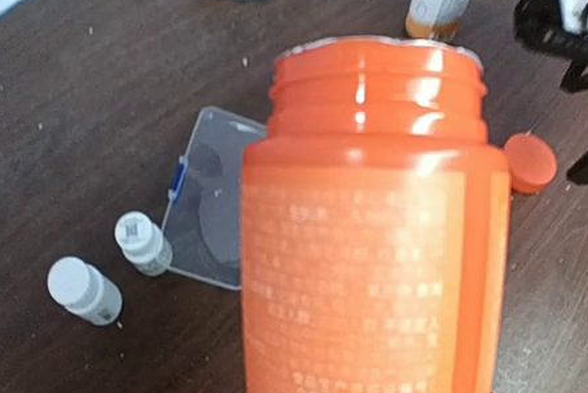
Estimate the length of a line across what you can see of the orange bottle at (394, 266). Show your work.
True size: about 4.5 cm
Opposite edges: (242, 266), (503, 266)
Size in the image = 503 - 242 = 261 px
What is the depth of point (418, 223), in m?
0.064
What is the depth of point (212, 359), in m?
0.272
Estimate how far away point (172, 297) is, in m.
0.287
